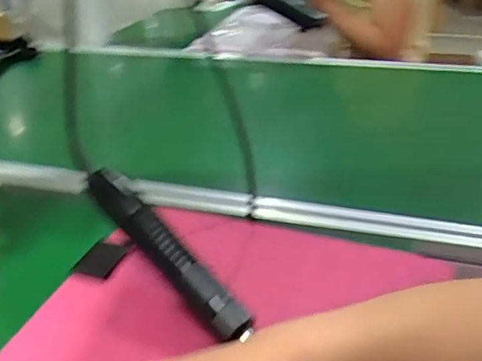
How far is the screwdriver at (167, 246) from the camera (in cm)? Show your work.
Edge pixels: (88, 174), (242, 336)
Physical size across the line of sight ≈ 18.9 cm
Size in the image = √((242 − 88)² + (336 − 174)²) = 224 px
Focal length ≈ 510 px
Depth = focal length × physical size ÷ size in the image = 510 × 18.9 ÷ 224 = 43.0 cm
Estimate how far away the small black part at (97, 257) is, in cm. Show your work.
Edge pixels: (72, 272), (130, 246)
Physical size across the line of sight ≈ 6.1 cm
Size in the image = √((130 − 72)² + (272 − 246)²) = 64 px
Depth = focal length × physical size ÷ size in the image = 510 × 6.1 ÷ 64 = 48.6 cm
